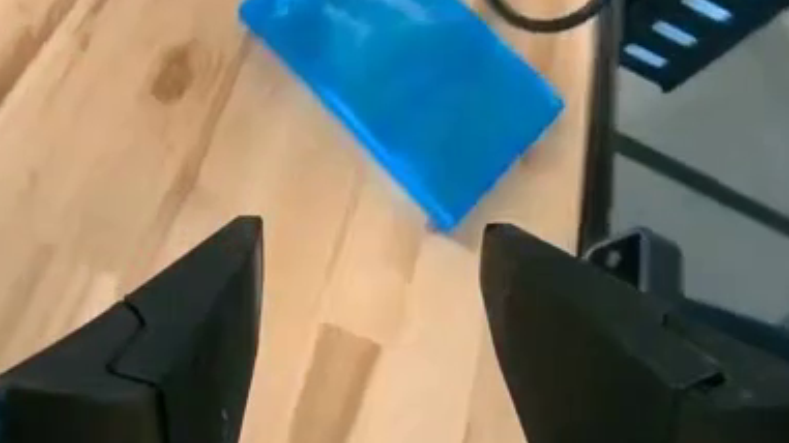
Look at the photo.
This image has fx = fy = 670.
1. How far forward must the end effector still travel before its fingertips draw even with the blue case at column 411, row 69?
31.9 centimeters
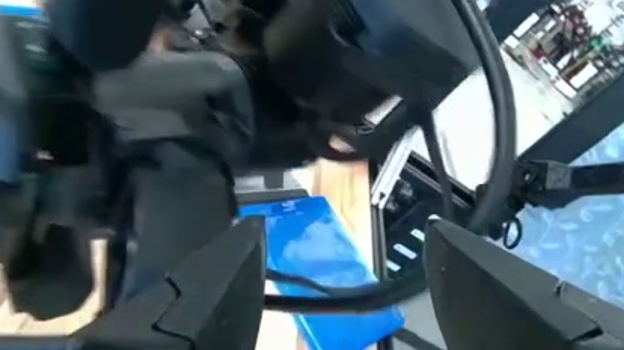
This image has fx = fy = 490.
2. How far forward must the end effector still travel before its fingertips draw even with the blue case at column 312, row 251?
37.3 centimeters
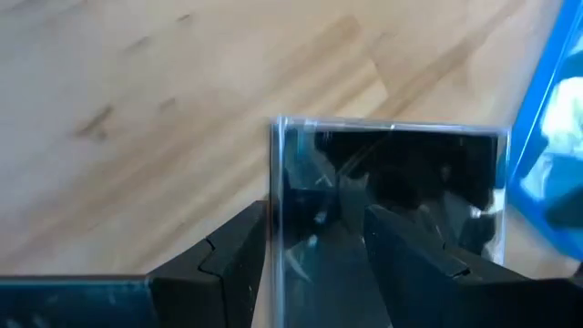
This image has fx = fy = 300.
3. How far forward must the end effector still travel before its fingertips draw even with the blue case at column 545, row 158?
9.5 centimeters
